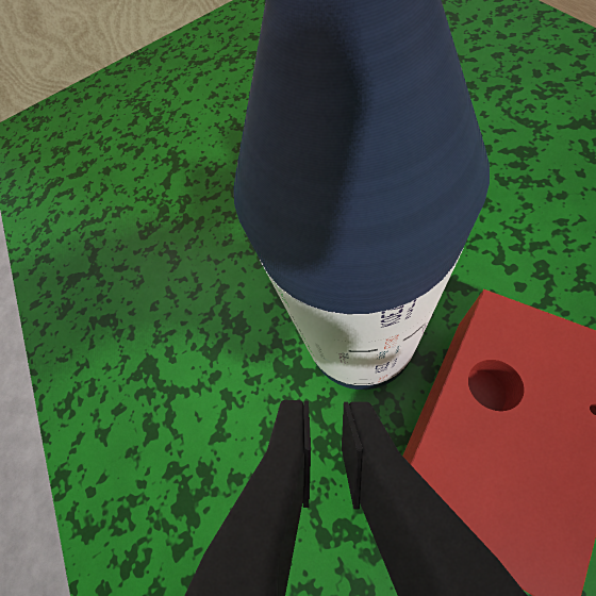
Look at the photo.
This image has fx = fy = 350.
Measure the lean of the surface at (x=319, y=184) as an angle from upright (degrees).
26 deg

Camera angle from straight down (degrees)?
26 deg

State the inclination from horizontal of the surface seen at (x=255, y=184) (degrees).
64 deg

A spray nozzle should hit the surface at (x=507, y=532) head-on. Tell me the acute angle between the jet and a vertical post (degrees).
0 deg

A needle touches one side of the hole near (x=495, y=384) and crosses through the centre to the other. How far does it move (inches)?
0.9 inches

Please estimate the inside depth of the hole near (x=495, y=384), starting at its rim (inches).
0.9 inches

